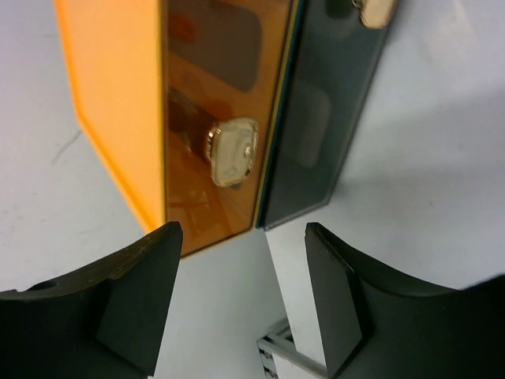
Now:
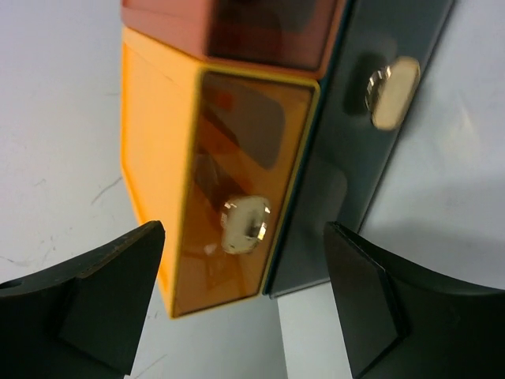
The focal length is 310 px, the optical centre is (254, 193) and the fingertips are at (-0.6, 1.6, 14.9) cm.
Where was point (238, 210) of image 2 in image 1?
[224, 135]
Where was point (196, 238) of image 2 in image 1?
[177, 187]
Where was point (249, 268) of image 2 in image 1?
[238, 203]
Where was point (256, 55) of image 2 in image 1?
out of view
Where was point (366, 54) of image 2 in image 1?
out of view
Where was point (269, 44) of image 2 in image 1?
out of view
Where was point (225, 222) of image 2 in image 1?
[211, 153]
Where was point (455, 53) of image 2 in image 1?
out of view
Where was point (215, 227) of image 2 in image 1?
[196, 168]
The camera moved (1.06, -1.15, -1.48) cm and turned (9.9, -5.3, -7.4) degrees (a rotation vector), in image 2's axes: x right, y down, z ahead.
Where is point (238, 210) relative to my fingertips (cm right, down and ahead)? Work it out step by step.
In image 1: (224, 135)
Lens distortion: small
With the camera's turn undone = (224, 135) rotated by (-9.9, 5.3, 7.4) degrees = (257, 188)
Parallax in y = 188 - 210 = -22 px
Pixels from centre = 188 - 193 = -5 px
Depth = (focal length * move down - pixels from centre * move ahead) / parallax = (310 * (-1.15) - (-5) * (-1.48)) / (-22) = (-356.5 - 7.4) / (-22) = -363.9 / (-22) = 16.5 cm
Right of the camera = (x - centre x) * depth / focal length = (238 - 254) * 16.5 / 310 = -0.9 cm
Down from the camera = (y - centre y) * depth / focal length = (210 - 193) * 16.5 / 310 = 0.9 cm
From the fingertips = (right, down, depth) - fingertips = (-0.9, 0.9, 16.5) - (-0.6, 1.6, 14.9) = (-0.3, -0.7, 1.6) cm
If I closed now, would that point be between the fingertips? no
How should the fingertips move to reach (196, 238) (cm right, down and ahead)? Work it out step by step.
In image 1: (177, 187)
Lens distortion: small
With the camera's turn undone = (177, 187) rotated by (-9.9, 5.3, 7.4) degrees = (204, 232)
Parallax in x = 204 - 196 = 8 px, too small to triangulate
Estimated depth ~ 18.1 cm
Right of the camera = (x - centre x) * depth / focal length = (196 - 254) * 18.1 / 310 = -3.4 cm
Down from the camera = (y - centre y) * depth / focal length = (238 - 193) * 18.1 / 310 = 2.6 cm
From the fingertips = (right, down, depth) - fingertips = (-3.4, 2.6, 18.1) - (-0.6, 1.6, 14.9) = (-2.8, 1.0, 3.2) cm
If I closed now, would that point be between the fingertips? no
